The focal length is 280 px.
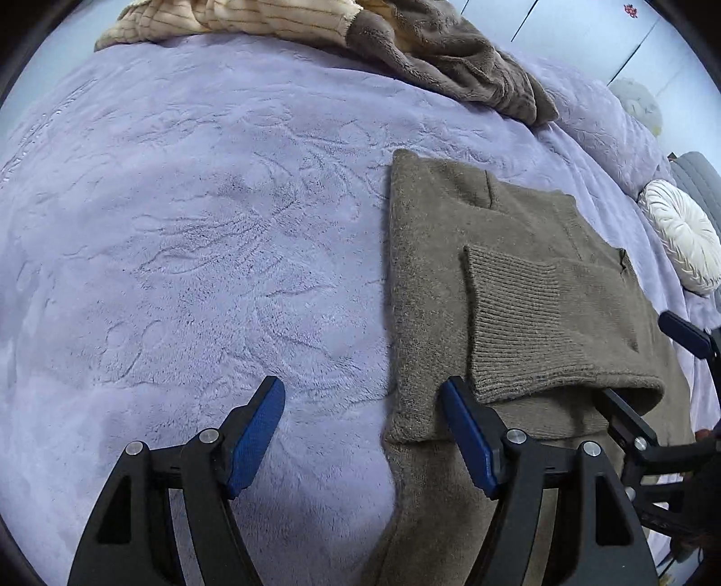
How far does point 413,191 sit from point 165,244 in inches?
5.44

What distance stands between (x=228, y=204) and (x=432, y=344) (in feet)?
0.400

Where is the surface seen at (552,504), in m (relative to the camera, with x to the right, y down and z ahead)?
(0.117, 0.122, 0.107)

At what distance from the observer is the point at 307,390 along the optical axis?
111mm

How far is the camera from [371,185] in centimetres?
15.6

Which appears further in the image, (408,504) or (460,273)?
(460,273)

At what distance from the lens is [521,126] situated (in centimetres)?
29.0

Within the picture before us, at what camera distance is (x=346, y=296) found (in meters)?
0.130

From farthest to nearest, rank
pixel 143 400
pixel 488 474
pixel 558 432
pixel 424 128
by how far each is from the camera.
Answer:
pixel 424 128
pixel 558 432
pixel 143 400
pixel 488 474

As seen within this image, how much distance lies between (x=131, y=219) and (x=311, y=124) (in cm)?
12.7

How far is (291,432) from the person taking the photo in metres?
0.102

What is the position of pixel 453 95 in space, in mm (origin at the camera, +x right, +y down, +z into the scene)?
(104, -242, 238)

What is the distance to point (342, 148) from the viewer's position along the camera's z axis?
0.156 m

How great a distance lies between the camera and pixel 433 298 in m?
0.129

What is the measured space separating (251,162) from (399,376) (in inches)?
5.49

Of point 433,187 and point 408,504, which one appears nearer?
point 408,504

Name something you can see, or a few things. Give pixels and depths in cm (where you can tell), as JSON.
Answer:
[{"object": "lilac bedspread", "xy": [203, 226], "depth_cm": 11.7}, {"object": "taupe knitted sweater", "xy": [518, 253]}]

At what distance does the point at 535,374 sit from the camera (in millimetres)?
118
